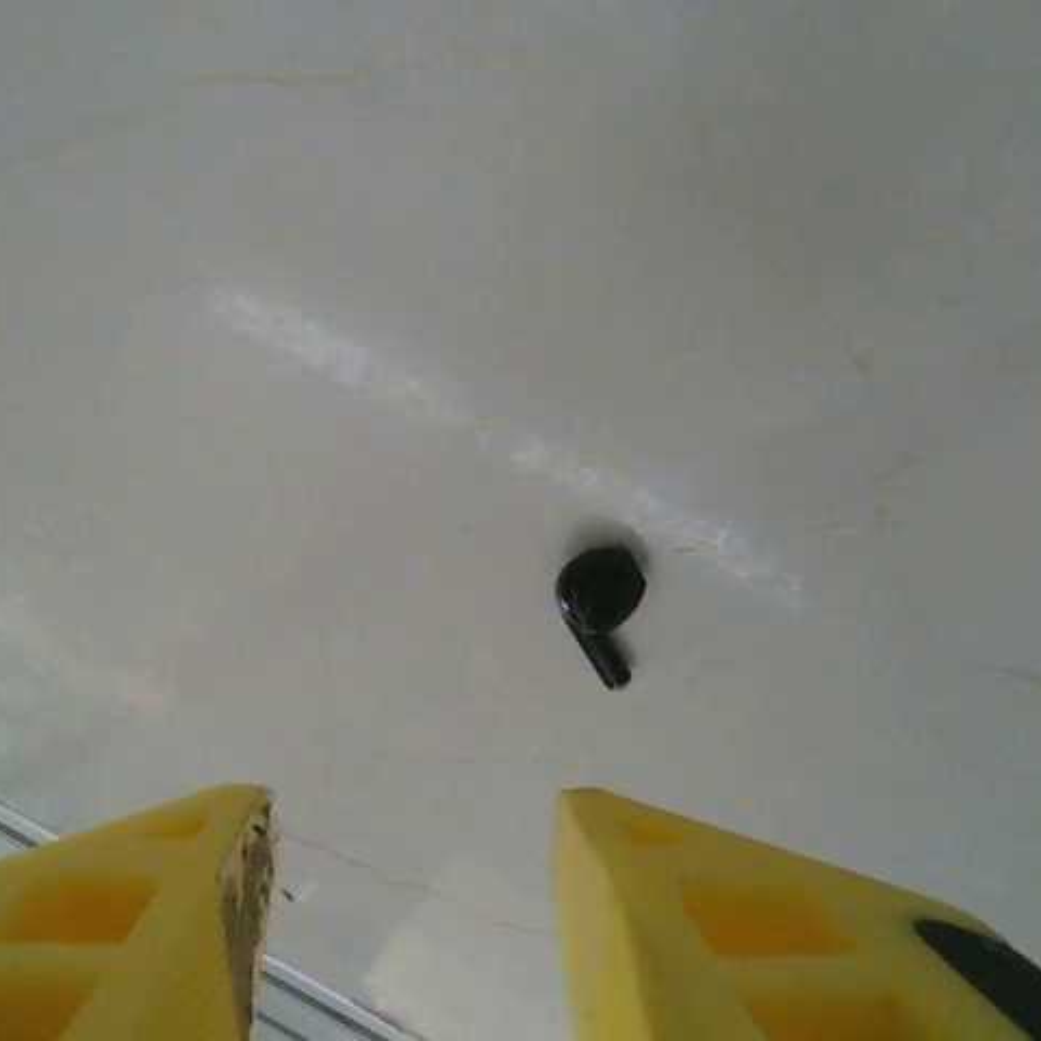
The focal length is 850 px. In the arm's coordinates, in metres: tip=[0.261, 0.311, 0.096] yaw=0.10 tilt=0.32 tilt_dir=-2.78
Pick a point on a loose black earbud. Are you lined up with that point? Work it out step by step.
Loose black earbud: pixel (601, 597)
Going straight down, the gripper lands at: (542, 493)
Offset right in the image ≈ 0.014 m
Offset up in the image ≈ -0.015 m
Image right, in the arm's axes = (cos(yaw), sin(yaw)) = (cos(0.10), sin(0.10)) = (0.995, 0.100)
Image up, in the arm's axes = (-sin(yaw), cos(yaw)) = (-0.100, 0.995)
Move = offset right × image right + offset up × image up = 0.014 × (0.995, 0.100) + (-0.015) × (-0.100, 0.995) = (0.015, -0.014) m
Target = tip + move = (0.261, 0.311) + (0.015, -0.014) = (0.276, 0.297) m
Distance to move = √(0.015² + (-0.014)²) = 0.021 m
Lined up (within 0.02 m)? 0.021 ≥ 0.02, so no
